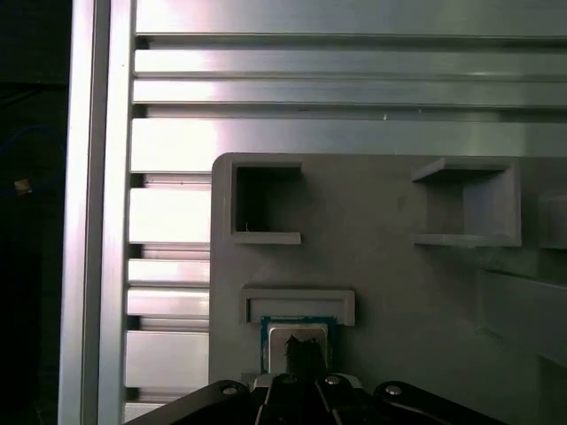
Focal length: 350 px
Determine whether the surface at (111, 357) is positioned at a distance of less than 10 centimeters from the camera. No
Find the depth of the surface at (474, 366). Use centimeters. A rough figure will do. 18 centimeters
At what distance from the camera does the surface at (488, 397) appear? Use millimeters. 184 millimeters
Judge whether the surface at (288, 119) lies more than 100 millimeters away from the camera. Yes
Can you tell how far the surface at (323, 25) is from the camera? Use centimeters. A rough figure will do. 20 centimeters
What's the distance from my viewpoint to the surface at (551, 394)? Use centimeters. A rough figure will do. 18 centimeters
